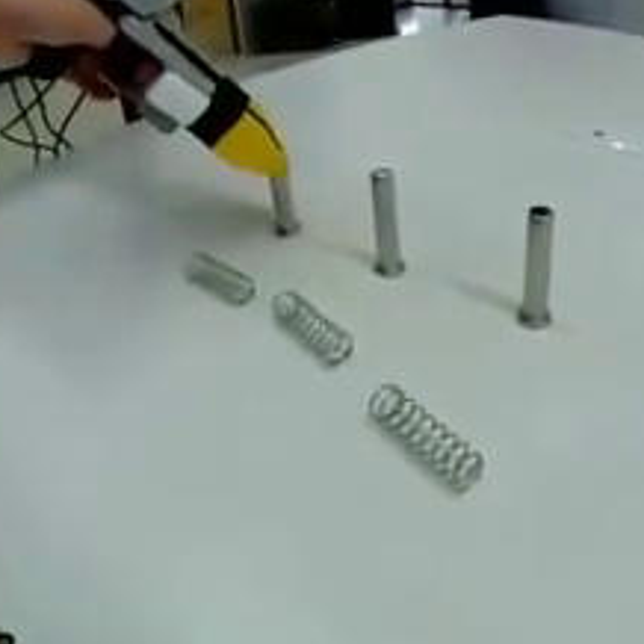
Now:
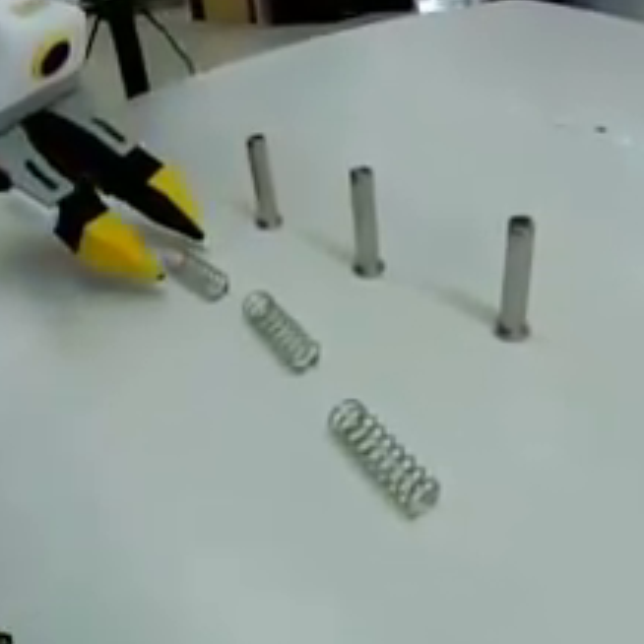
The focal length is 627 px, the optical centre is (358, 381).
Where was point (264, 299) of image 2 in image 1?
[293, 298]
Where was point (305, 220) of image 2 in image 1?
[322, 226]
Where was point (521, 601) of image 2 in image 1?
[574, 563]
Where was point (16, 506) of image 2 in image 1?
[52, 504]
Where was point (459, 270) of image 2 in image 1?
[478, 265]
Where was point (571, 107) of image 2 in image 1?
[568, 114]
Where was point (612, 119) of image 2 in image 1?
[609, 124]
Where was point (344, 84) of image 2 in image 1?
[344, 100]
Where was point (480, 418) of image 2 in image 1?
[514, 398]
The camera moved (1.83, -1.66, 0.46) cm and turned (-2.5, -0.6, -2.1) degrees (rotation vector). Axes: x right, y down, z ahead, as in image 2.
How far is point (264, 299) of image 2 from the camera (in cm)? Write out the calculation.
In image 1: (293, 298)
Lens distortion: small
Corrected for the turn = (293, 298) rotated by (2.5, 0.6, 2.1) degrees = (303, 268)
Disparity in x = 303 - 264 = 39 px
Pixels from centre = 303 - 358 = -55 px
Depth = (focal length · move right - pixels from centre · move ahead) / disparity = (627 · 1.83 - (-55) · 0.46) / 39 = (1147.41 - (-25.3)) / 39 = 1172.71 / 39 = 30.1 cm
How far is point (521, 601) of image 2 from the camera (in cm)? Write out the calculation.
In image 1: (574, 563)
Lens distortion: too large to triangulate
Depth ≈ 18.7 cm
